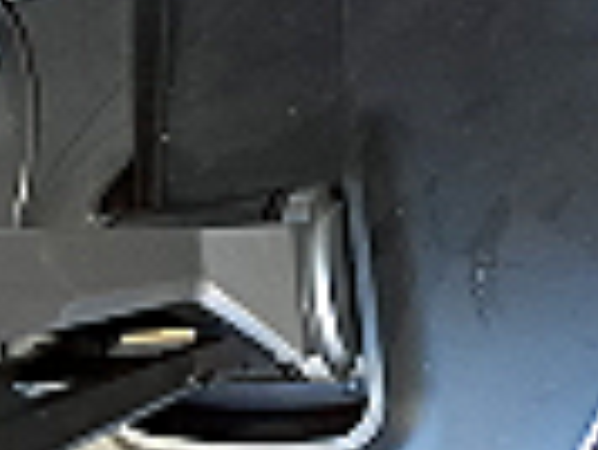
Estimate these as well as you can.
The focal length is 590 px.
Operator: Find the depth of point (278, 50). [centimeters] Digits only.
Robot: 50
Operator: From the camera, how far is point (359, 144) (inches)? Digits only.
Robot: 16
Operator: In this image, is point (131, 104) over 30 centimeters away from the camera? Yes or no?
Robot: yes
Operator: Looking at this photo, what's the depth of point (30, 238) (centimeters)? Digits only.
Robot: 17
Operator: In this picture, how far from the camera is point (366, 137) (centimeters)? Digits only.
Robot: 42
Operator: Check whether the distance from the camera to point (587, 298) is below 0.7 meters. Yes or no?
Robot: yes
